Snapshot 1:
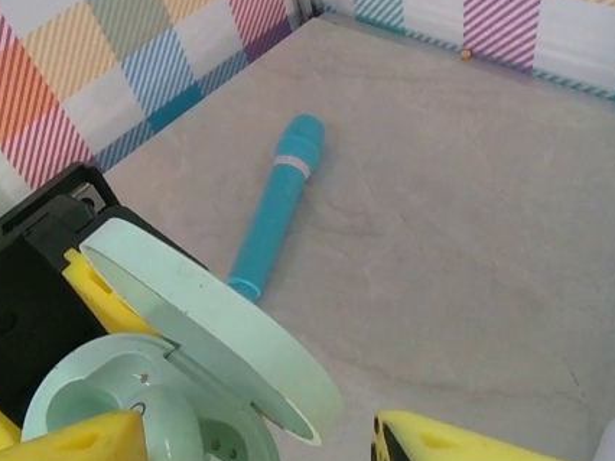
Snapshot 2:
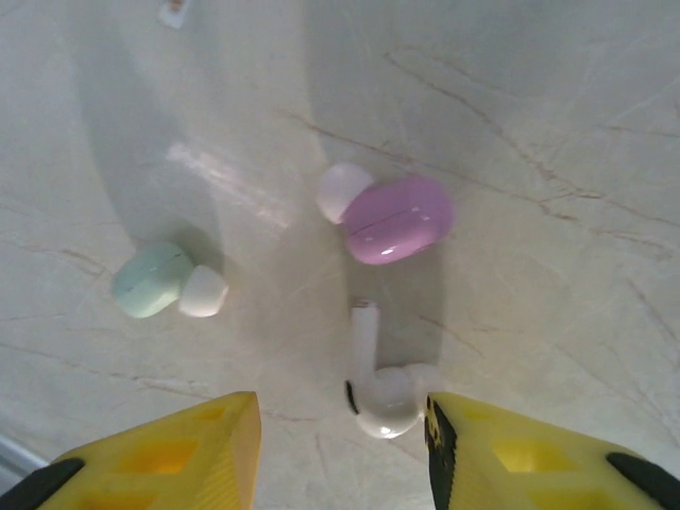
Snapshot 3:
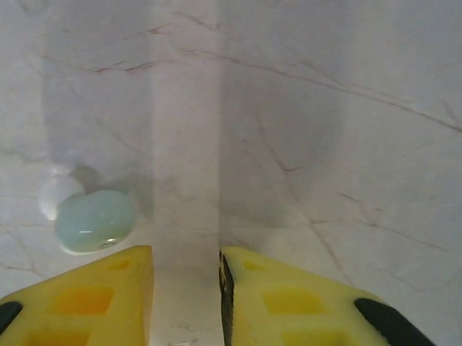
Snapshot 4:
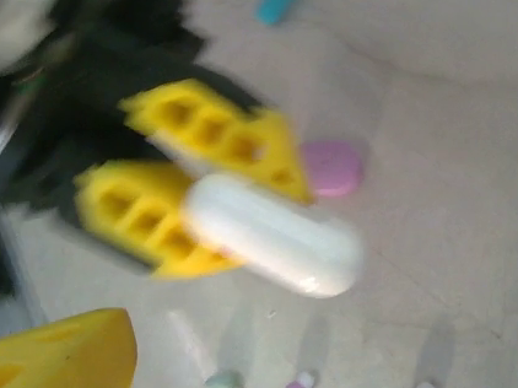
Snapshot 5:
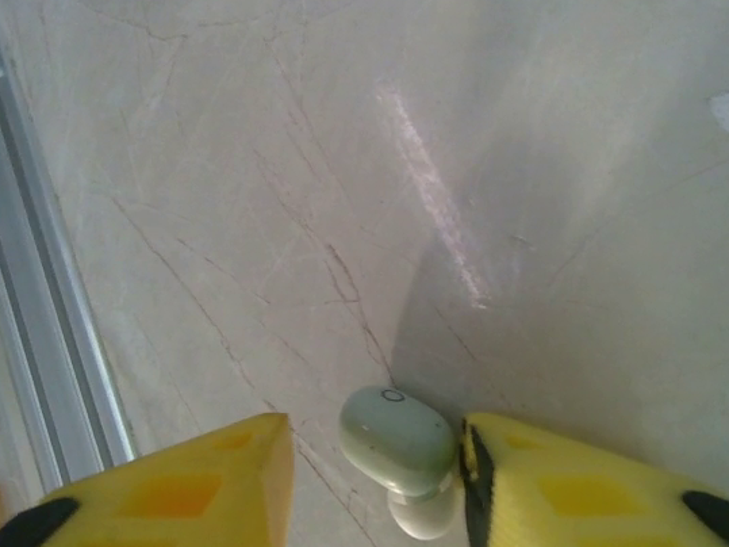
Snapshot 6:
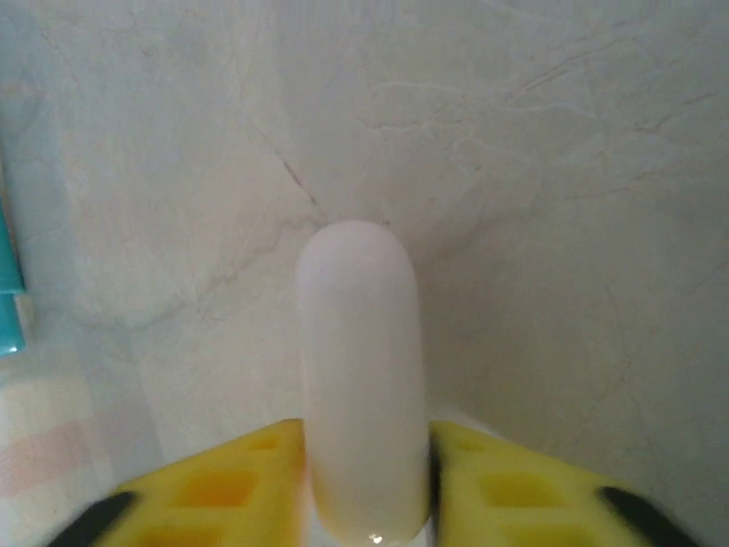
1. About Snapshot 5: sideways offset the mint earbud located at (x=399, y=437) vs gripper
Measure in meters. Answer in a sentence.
I need to move sideways to line up with the mint earbud located at (x=399, y=437), and the move is 0.004 meters right.
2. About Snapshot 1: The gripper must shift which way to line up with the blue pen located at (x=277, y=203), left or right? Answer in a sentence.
Relative to my fingers, the blue pen located at (x=277, y=203) is on my right.
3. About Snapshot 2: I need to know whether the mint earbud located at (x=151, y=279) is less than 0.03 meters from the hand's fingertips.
no
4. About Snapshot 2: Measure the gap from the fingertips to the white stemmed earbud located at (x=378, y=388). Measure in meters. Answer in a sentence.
Measured at the fingertips, my distance to the white stemmed earbud located at (x=378, y=388) is 0.013 meters.
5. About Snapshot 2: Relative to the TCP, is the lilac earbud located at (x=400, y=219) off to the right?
yes
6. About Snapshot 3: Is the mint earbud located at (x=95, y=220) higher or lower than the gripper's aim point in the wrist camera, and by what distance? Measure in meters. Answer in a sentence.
In end-effector coordinates, the vertical delta from the gripper's pointing axis to the mint earbud located at (x=95, y=220) is 0.005 meters up.
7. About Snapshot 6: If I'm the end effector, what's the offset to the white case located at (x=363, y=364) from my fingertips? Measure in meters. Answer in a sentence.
The fingertips will meet the white case located at (x=363, y=364) after a gripper-frame move of 0.001 meters left, 0.023 meters up and 0.004 meters back.
